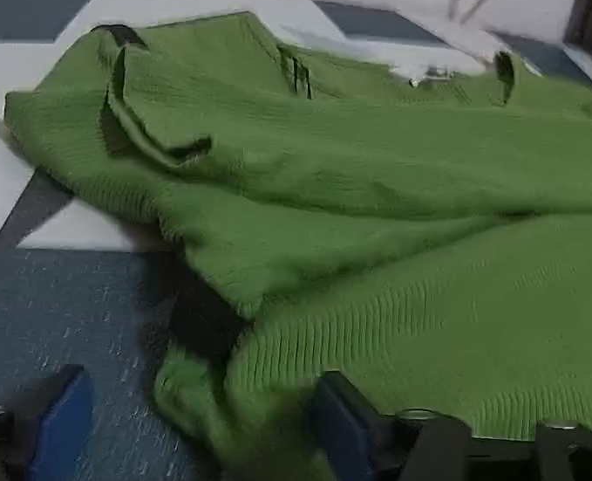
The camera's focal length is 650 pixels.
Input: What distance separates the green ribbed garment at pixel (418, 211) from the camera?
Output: About 23.4 cm.
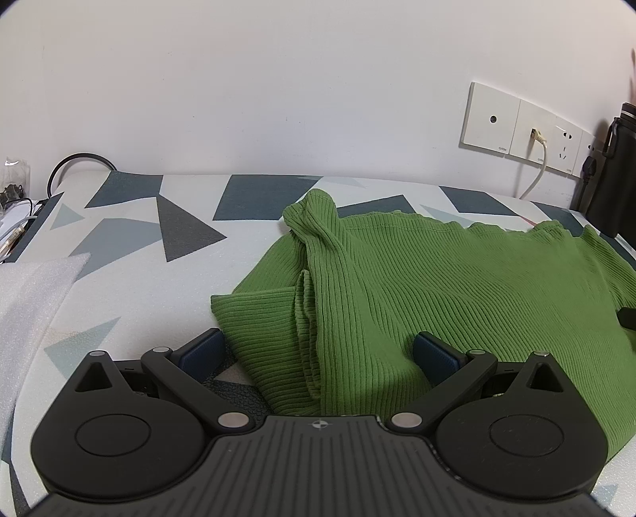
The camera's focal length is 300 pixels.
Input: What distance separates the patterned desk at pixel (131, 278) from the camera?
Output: About 18.9 cm.
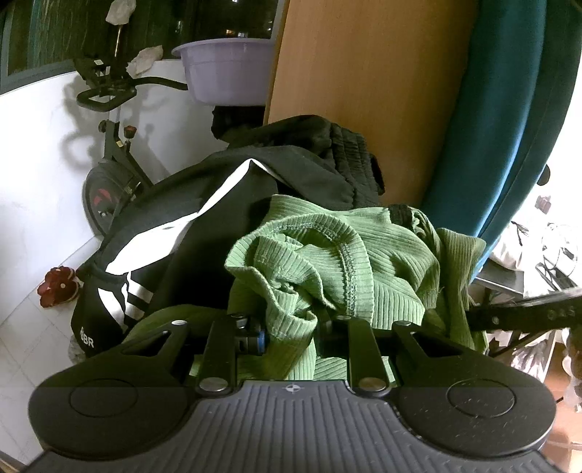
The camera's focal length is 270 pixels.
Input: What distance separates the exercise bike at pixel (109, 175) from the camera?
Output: About 87.8 cm.
